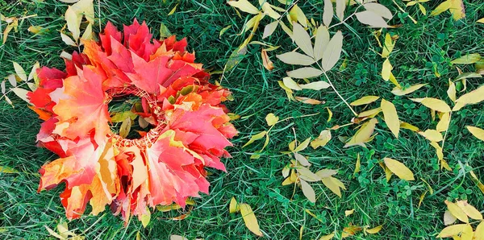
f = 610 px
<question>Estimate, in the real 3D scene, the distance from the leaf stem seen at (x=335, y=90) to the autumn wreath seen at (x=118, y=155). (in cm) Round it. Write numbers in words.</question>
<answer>Thirty-seven centimetres.</answer>
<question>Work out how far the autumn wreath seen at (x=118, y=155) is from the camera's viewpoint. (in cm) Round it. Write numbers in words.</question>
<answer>Ninety-four centimetres.</answer>
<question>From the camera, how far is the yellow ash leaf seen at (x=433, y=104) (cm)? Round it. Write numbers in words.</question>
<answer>One hundred two centimetres.</answer>
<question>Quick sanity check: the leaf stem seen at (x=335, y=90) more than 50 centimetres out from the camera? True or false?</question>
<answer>True.</answer>
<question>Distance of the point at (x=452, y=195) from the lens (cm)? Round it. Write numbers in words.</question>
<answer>One hundred six centimetres.</answer>
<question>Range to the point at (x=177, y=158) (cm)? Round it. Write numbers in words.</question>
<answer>Ninety-two centimetres.</answer>
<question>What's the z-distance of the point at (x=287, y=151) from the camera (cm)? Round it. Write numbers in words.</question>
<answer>One hundred seven centimetres.</answer>
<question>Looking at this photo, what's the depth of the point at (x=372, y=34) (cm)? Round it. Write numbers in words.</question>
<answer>One hundred three centimetres.</answer>
